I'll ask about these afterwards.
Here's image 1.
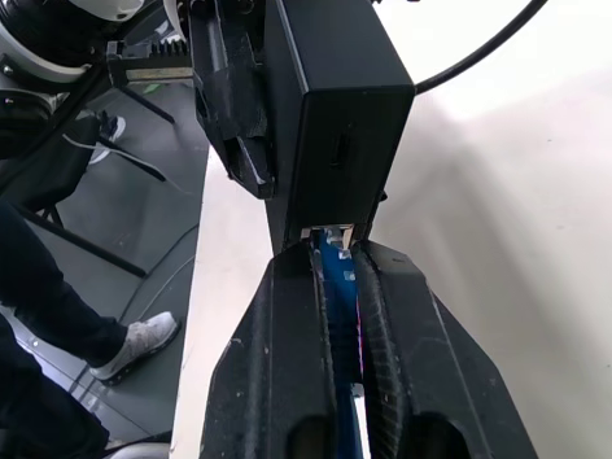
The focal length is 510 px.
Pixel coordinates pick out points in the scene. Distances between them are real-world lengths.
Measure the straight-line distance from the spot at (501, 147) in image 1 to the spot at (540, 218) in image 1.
Around 5.1 cm.
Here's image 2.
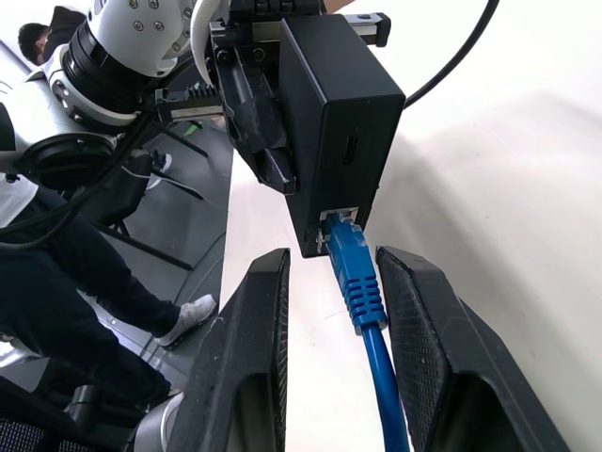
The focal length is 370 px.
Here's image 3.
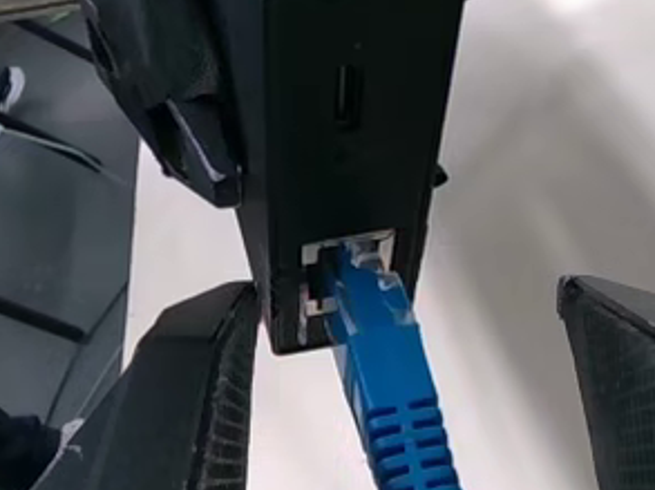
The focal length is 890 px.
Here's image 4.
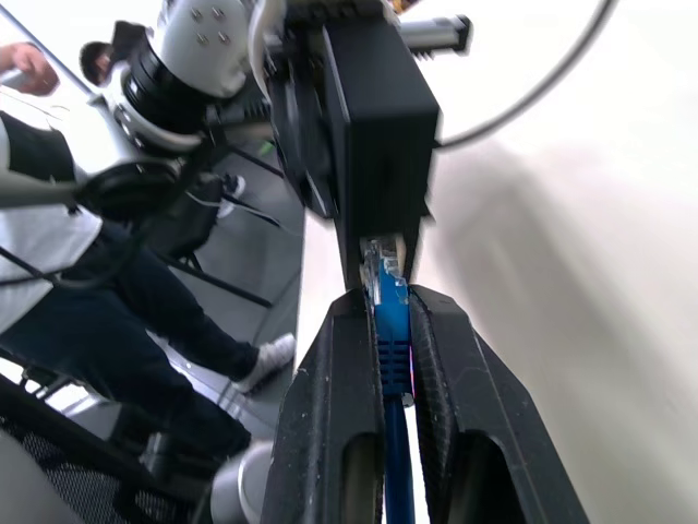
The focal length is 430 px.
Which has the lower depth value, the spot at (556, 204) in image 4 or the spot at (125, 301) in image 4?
The spot at (556, 204) in image 4 is the nearer one.
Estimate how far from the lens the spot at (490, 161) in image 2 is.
About 23.3 cm.
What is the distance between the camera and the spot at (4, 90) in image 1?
Its depth is about 23.9 cm.
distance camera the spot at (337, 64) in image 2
It's roughly 9.4 cm from the lens.
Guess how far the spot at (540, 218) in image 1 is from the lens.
Approximately 22.0 cm.
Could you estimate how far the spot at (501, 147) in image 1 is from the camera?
The depth is 25.6 cm.
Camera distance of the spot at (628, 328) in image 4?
Depth: 17.0 cm.
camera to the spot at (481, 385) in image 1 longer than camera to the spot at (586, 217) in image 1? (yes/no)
No.
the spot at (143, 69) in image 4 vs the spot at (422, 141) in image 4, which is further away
The spot at (143, 69) in image 4 is the more distant one.
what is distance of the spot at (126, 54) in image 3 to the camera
I'd estimate 11.2 cm.
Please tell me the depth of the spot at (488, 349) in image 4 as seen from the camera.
I'd estimate 7.0 cm.
